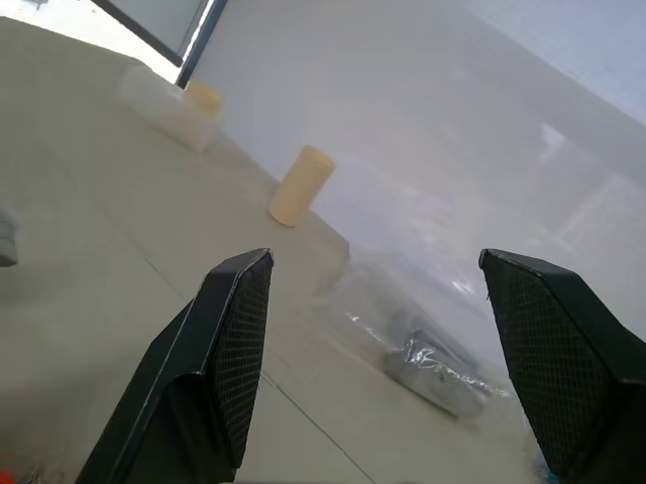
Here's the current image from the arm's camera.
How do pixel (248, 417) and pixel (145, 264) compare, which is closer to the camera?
Pixel (248, 417).
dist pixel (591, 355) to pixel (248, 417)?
6.0 cm.
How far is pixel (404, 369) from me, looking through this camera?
43.0 cm.
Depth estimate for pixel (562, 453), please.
6.8 cm.
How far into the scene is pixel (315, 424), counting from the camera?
32.6 cm.
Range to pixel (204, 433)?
6.3 cm.
